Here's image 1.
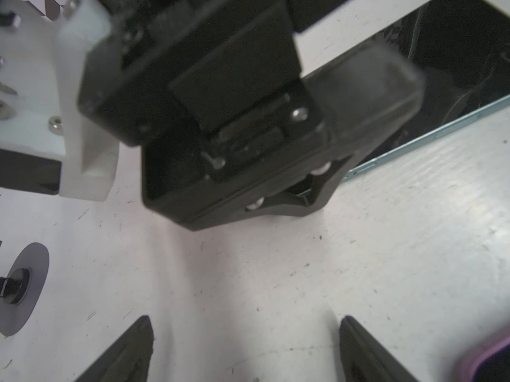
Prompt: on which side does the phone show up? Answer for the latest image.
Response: right

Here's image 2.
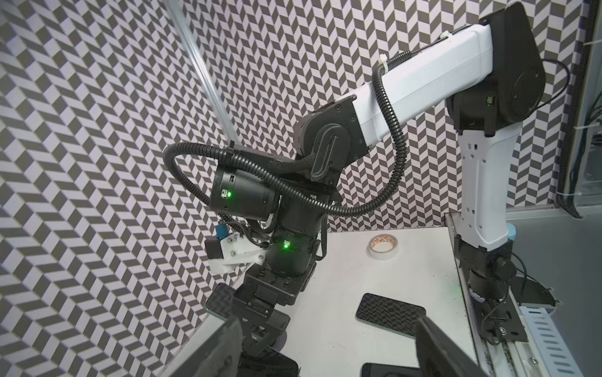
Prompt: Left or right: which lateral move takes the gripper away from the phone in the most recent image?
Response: left

